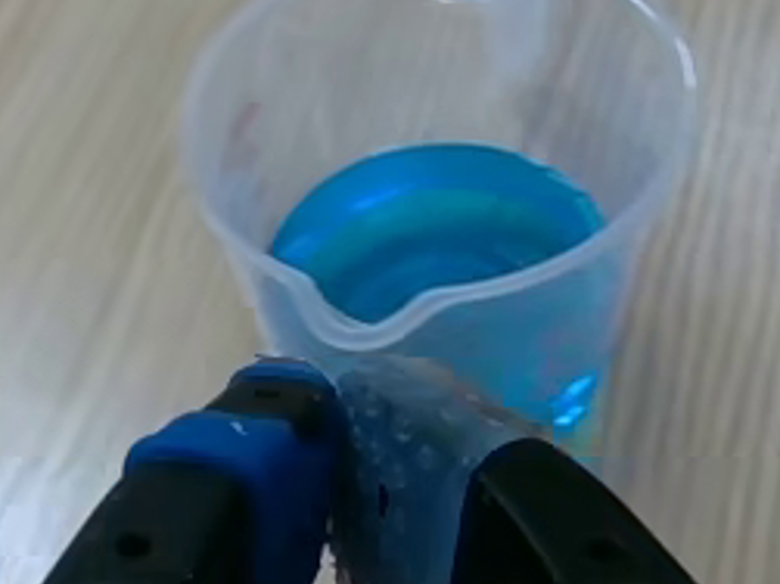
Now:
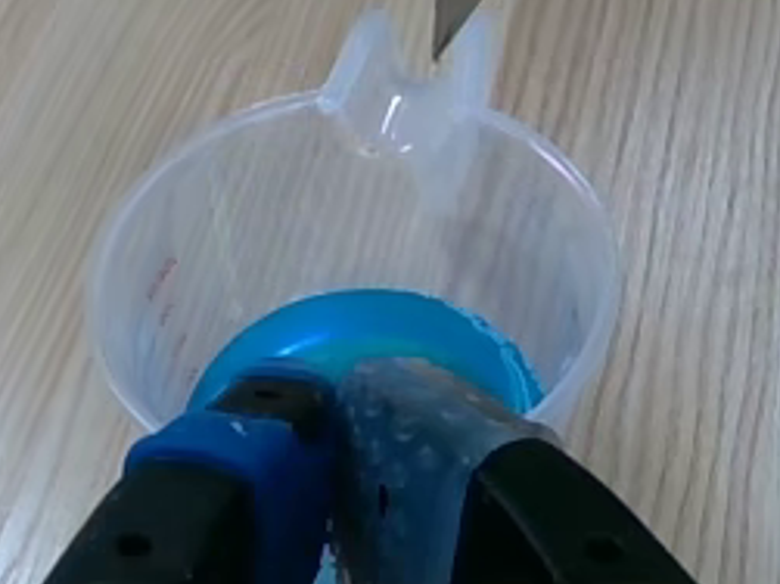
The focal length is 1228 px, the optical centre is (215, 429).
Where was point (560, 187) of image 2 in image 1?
[640, 19]
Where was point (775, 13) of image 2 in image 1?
out of view
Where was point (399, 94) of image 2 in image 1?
out of view
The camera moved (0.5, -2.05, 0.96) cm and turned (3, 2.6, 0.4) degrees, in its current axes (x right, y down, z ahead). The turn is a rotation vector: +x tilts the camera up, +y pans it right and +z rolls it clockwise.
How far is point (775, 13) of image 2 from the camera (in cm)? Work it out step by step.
In image 1: out of view, so can't triangulate
Estimated depth: about 36.6 cm
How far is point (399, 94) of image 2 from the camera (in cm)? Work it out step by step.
In image 1: out of view, so can't triangulate
Estimated depth: about 24.7 cm
